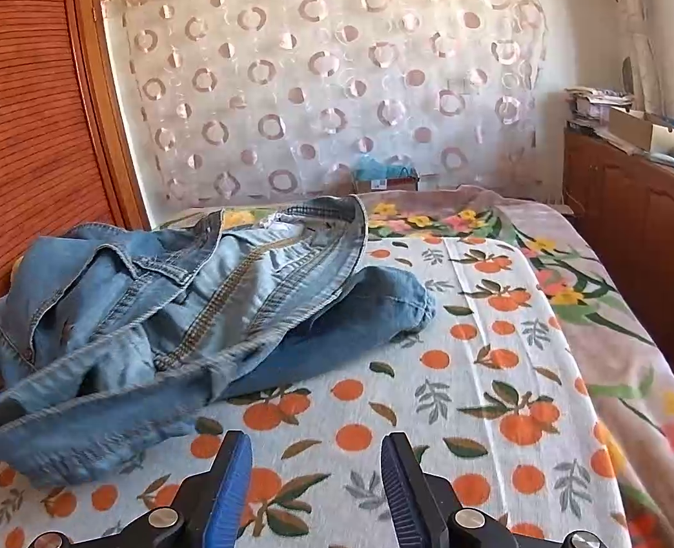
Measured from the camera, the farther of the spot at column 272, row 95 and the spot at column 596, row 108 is the spot at column 272, row 95.
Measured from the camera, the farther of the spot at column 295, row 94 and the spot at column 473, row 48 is the spot at column 295, row 94.
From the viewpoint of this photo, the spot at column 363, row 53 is 5.9 ft away.
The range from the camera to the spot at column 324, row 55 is 6.0 ft.
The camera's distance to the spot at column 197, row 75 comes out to 6.3 ft.
